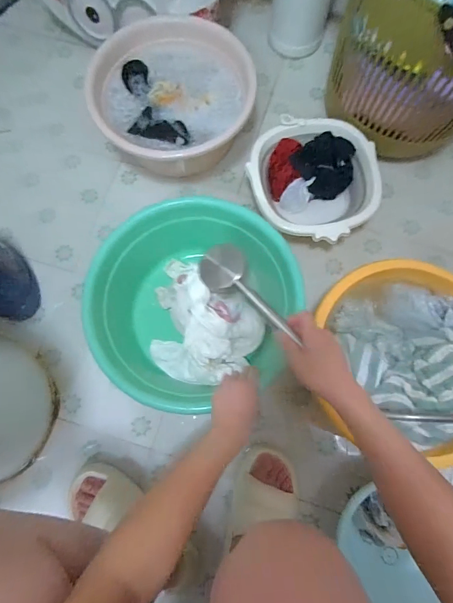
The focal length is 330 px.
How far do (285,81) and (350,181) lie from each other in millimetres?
349

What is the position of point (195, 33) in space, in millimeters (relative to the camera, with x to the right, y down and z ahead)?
(-69, -597, 726)

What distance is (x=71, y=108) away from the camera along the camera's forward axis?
833 millimetres

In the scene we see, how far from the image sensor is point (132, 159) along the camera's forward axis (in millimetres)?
779

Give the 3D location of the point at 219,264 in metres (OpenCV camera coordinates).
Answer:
(-0.011, -0.058, 0.516)

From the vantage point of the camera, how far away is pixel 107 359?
1.810ft

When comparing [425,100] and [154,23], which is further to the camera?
[154,23]

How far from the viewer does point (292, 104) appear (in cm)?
83.6

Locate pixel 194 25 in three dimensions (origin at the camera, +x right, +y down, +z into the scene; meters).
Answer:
(-0.070, -0.613, 0.721)

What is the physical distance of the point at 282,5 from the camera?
787 mm

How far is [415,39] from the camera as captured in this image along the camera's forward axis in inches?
20.00

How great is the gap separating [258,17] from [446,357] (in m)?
0.940

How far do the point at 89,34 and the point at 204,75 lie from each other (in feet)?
1.111

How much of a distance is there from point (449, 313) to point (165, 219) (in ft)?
1.814

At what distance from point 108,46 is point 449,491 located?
970mm

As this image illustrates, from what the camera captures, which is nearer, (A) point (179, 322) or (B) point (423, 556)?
(B) point (423, 556)

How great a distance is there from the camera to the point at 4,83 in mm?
843

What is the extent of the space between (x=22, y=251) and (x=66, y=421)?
0.388 metres

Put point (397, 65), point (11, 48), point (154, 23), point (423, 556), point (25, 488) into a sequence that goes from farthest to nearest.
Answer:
point (11, 48) > point (154, 23) > point (25, 488) > point (397, 65) > point (423, 556)

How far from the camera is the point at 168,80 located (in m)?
0.739

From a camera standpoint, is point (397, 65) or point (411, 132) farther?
point (411, 132)

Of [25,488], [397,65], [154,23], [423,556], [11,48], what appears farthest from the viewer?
[11,48]

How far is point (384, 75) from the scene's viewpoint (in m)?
0.592
